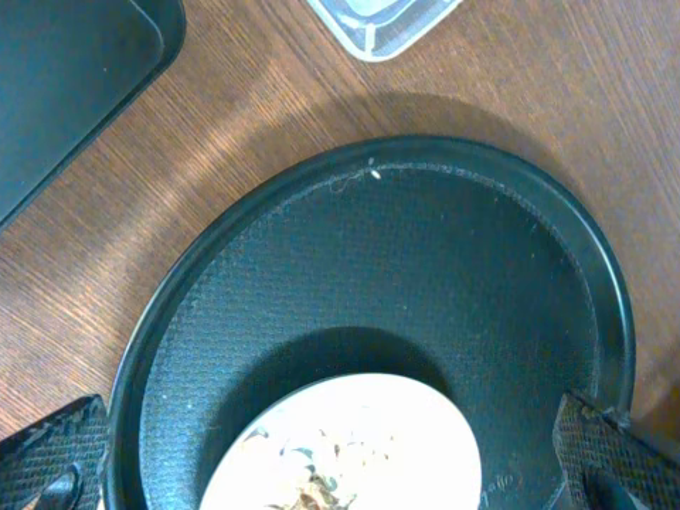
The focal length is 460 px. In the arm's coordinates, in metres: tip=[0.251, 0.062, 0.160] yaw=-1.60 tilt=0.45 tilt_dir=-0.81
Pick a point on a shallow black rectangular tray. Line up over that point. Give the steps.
Shallow black rectangular tray: pixel (13, 72)
Spot straight below the gripper: (235, 273)
Error right in the image ≈ -0.100 m
Error up in the image ≈ 0.098 m
Image right, in the arm's axes = (cos(yaw), sin(yaw)) = (cos(-1.60), sin(-1.60)) = (-0.029, -1.000)
Image up, in the arm's axes = (-sin(yaw), cos(yaw)) = (1.000, -0.029)
Move = error right × image right + error up × image up = -0.100 × (-0.029, -1.000) + 0.098 × (1.000, -0.029) = (0.101, 0.097) m
Goal = tip + move = (0.251, 0.062) + (0.101, 0.097) = (0.352, 0.159) m
Length of the move = √(0.101² + 0.097²) = 0.140 m
Lined up before the move (within 0.02 m)? 0.140 ≥ 0.02, so no
